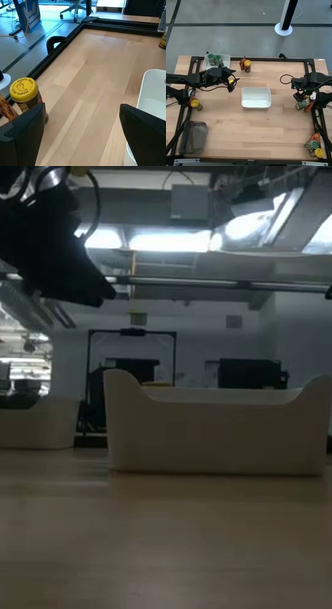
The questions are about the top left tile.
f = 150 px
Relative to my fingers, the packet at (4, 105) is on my left.
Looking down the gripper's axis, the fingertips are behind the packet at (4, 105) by 12.2 centimeters.
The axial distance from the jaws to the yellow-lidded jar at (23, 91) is 13.8 centimeters.
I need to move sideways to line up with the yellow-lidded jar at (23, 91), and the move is 8.2 centimeters to the left.
